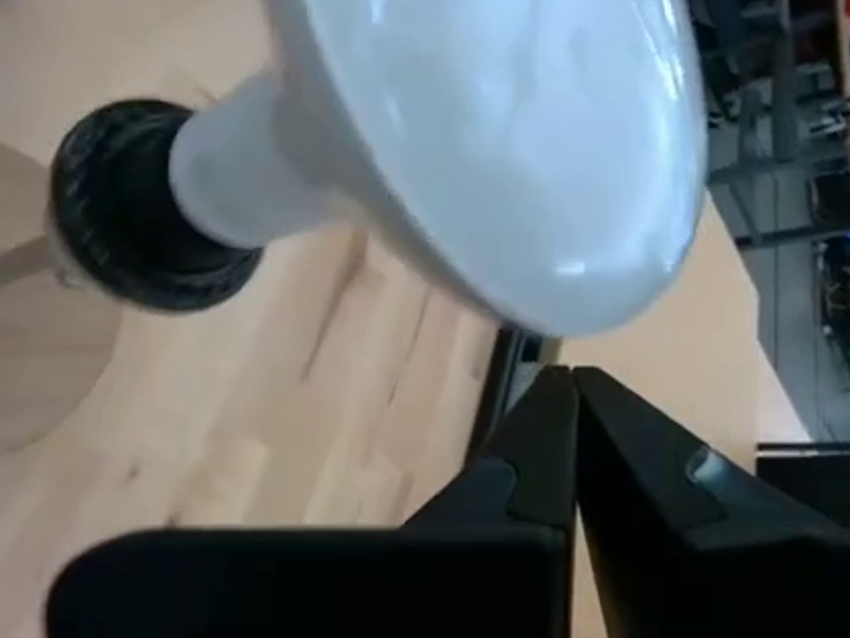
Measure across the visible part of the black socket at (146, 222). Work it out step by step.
Actual size ≈ 5.3 cm
Edge pixels: (90, 112), (192, 311)
Apparent size = sqrt((192 - 90)^2 + (311 - 112)^2) = 224 px
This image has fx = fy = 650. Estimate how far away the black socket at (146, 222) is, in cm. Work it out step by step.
Distance from the camera = focal length * actual size / apparent size = 650 * 5.3 / 224 = 15.4 cm
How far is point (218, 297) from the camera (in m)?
0.173
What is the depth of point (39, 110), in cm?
31.2
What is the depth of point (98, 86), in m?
0.337
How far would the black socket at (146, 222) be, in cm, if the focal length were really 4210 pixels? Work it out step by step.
Distance from the camera = focal length * actual size / apparent size = 4210 * 5.3 / 224 = 99.6 cm
